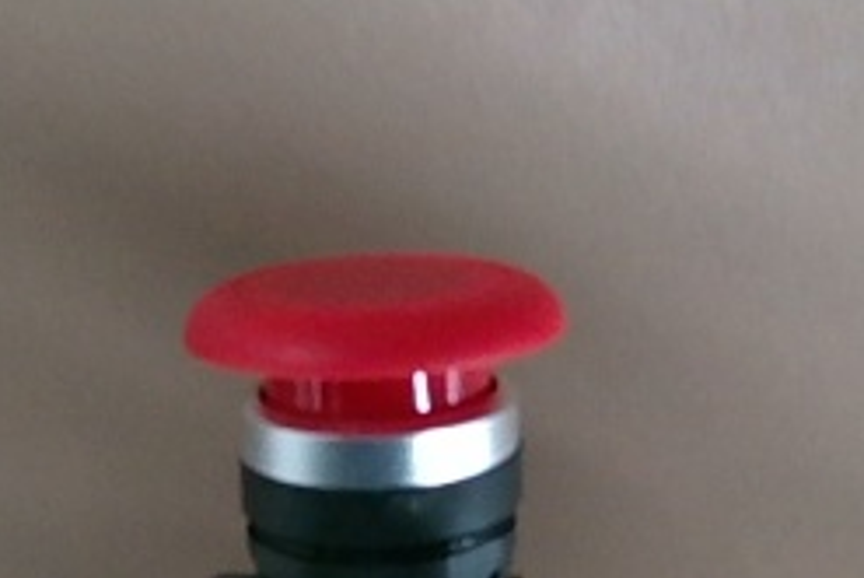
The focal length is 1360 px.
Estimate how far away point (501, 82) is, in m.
0.251
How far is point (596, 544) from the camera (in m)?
0.265
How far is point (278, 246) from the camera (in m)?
0.255
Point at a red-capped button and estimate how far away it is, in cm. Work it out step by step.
Location: (386, 341)
Endpoints: (187, 341), (550, 341)
Span in the image = 550 - 187 = 363 px
True span: about 3.6 cm
Distance from the camera = focal length * true span / span in the image = 1360 * 3.6 / 363 = 13.5 cm
